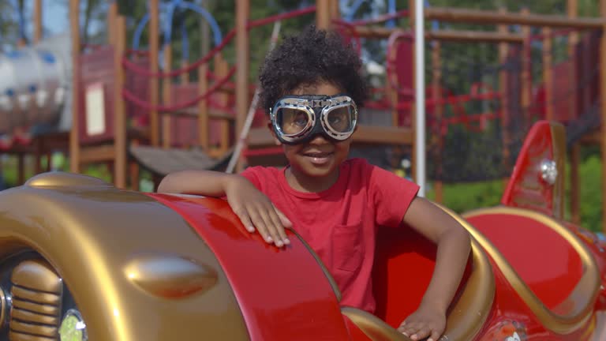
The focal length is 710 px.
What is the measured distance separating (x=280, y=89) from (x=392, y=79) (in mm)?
3619

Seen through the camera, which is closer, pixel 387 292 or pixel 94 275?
pixel 94 275

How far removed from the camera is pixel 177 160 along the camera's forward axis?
6008 millimetres

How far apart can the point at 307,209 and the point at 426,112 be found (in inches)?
186

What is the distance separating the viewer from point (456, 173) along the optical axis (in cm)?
568

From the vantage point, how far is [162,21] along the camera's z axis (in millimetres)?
21172

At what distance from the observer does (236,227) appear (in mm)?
1207

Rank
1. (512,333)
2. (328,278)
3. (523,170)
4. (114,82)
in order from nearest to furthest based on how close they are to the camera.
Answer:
(328,278), (512,333), (523,170), (114,82)

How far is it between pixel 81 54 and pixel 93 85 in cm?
40

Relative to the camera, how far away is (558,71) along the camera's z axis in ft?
23.6

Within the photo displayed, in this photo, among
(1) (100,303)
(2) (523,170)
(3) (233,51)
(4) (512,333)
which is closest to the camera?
(1) (100,303)

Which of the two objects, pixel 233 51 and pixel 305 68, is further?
pixel 233 51

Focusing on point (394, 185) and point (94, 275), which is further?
point (394, 185)

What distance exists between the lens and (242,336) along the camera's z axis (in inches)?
39.7

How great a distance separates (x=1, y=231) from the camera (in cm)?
112

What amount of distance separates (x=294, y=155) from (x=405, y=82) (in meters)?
4.87

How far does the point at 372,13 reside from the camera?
7973mm

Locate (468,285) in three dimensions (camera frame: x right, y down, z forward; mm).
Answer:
(373, 259, 1598)

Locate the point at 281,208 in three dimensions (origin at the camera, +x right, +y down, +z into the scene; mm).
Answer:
(-51, 91, 1676)

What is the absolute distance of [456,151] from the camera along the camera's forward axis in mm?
5742

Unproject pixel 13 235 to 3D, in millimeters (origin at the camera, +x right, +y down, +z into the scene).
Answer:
(-448, 101, 1097)

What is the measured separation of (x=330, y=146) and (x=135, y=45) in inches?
325

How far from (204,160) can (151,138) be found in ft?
3.51
